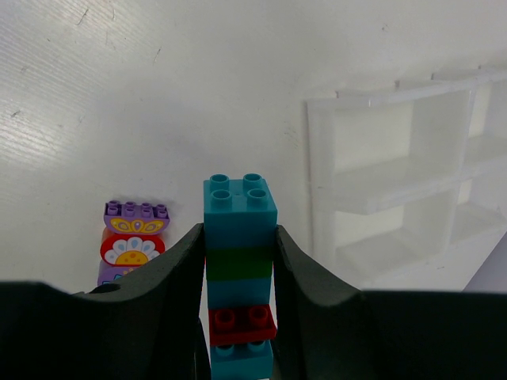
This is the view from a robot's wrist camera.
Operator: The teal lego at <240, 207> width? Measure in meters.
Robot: 0.030 m
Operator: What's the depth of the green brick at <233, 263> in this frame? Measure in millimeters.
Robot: 142 mm
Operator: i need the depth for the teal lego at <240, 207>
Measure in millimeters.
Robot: 134 mm
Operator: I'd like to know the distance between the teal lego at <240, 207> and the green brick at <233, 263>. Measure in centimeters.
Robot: 2.7 cm
